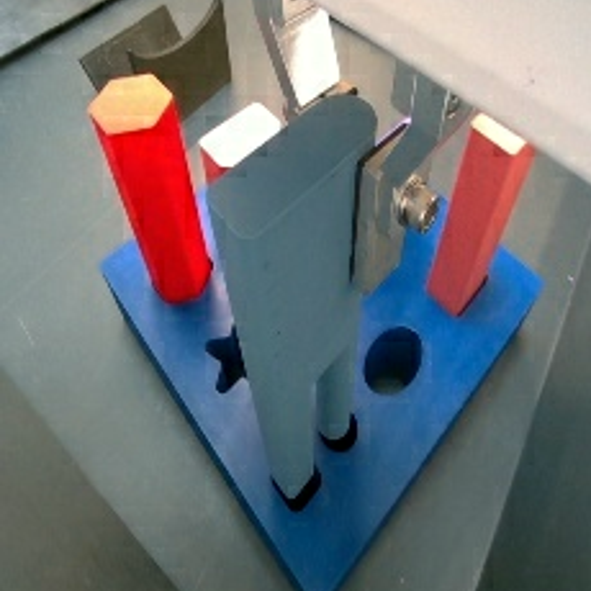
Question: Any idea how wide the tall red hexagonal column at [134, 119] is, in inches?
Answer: ~1.4 inches

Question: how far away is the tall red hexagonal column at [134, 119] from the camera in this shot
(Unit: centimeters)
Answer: ~19.5 centimeters

